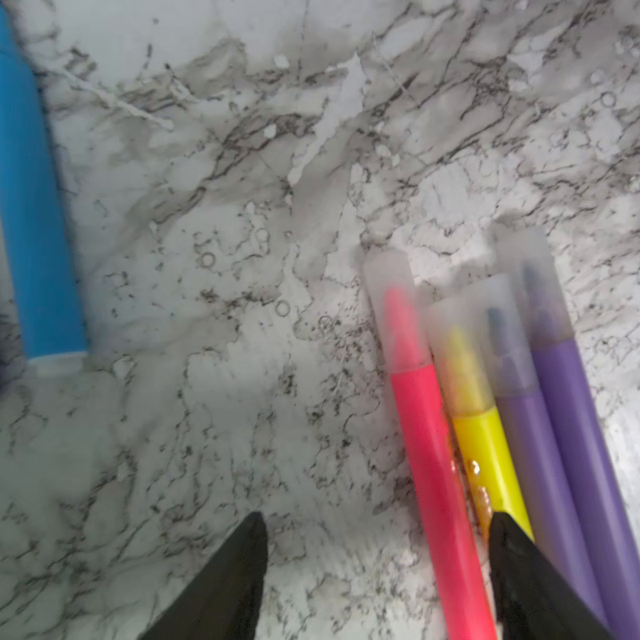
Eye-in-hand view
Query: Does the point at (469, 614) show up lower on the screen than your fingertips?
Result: Yes
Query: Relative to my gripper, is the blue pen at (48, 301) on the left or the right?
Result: Left
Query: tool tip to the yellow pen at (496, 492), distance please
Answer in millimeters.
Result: Approximately 42 millimeters
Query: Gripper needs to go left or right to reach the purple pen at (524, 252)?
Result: Right
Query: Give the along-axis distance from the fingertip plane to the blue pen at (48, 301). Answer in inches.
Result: Approximately 1.6 inches
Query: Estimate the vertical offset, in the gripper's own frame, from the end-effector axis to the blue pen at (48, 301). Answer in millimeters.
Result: 44 millimeters up
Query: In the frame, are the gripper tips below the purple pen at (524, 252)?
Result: Yes
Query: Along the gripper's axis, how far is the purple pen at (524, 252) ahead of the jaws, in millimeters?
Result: Approximately 55 millimeters
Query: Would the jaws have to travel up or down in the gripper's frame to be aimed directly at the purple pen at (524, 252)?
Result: Up
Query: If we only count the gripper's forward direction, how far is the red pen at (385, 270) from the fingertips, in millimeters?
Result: Approximately 55 millimeters
